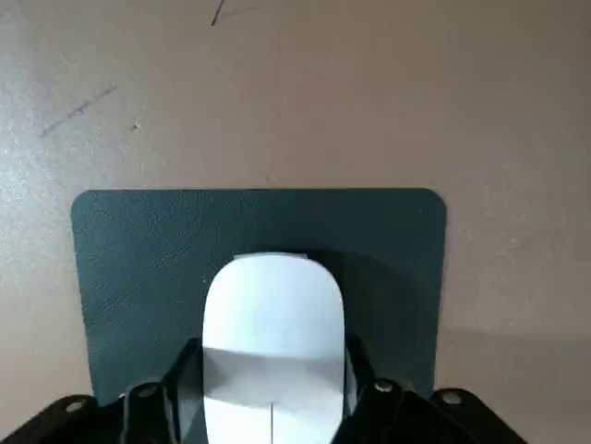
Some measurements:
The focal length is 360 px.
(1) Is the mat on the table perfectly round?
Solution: No, the mat is roughly rectangular with rounded corners.
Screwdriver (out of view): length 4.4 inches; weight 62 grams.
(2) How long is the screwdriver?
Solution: 4.4 inches
(3) From where this photo was taken, how far away is point [53, 429]? [cm]
Solution: 8.9 cm
(4) what is distance of the mouse @ [271, 306] to the camera
[cm]
Solution: 14.1 cm
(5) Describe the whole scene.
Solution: A computer mouse sits on a dark mat on a brownish tabletop that has a few marks on it. Black gripper parts come in from the bottom edge on both sides of the mouse.
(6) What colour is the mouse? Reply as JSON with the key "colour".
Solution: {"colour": "white"}
